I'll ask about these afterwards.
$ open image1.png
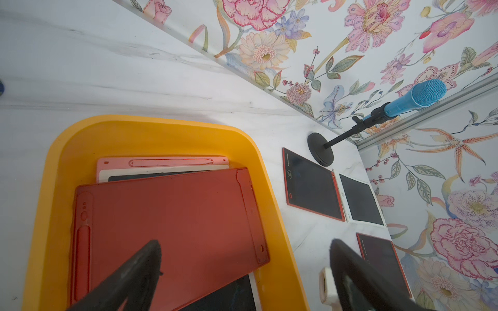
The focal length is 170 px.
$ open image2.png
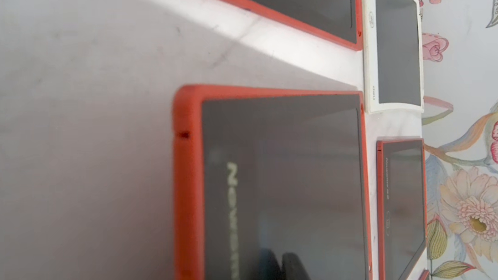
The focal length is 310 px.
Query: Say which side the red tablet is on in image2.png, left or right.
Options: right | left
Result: right
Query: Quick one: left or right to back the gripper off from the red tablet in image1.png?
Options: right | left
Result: right
